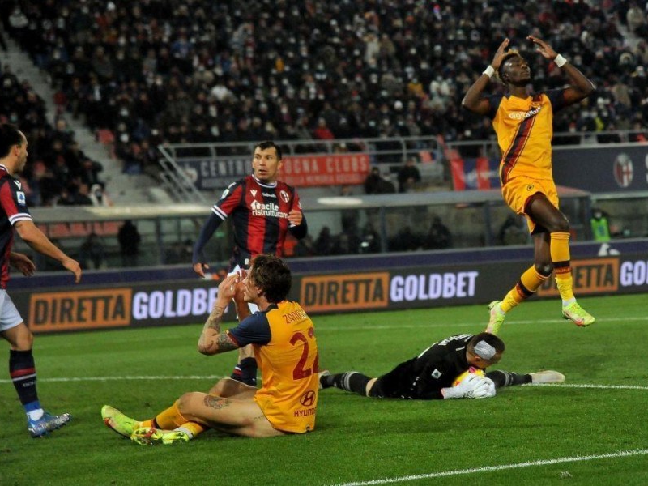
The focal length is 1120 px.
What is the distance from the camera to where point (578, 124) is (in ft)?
115

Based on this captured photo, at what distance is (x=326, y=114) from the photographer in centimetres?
3128

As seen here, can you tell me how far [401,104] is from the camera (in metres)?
33.0

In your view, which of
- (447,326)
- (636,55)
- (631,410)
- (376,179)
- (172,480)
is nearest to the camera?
(172,480)

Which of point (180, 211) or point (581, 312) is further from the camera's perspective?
point (180, 211)

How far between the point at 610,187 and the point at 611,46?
8.53 metres

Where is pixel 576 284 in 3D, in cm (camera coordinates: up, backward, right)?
(-81, -2167, 489)

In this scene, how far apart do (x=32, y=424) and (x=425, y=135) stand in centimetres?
2483

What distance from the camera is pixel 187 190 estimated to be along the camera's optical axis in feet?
92.6

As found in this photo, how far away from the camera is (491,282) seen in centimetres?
2188

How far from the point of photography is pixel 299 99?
103ft

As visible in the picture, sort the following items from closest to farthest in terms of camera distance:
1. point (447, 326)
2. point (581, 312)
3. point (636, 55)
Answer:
1. point (581, 312)
2. point (447, 326)
3. point (636, 55)

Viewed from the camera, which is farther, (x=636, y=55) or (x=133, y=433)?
(x=636, y=55)

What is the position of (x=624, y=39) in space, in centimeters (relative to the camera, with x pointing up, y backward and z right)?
(738, -4050, 1090)

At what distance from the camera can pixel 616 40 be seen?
129ft

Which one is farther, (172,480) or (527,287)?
(527,287)

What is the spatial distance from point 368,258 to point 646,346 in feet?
42.5

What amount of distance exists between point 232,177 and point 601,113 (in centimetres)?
1351

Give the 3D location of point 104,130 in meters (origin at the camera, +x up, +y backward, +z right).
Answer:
(2.88, -28.75, -5.65)

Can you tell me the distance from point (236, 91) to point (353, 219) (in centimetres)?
724

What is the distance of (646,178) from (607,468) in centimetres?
2743

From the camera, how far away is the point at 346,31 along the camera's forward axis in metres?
34.8

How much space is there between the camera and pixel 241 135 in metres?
29.7
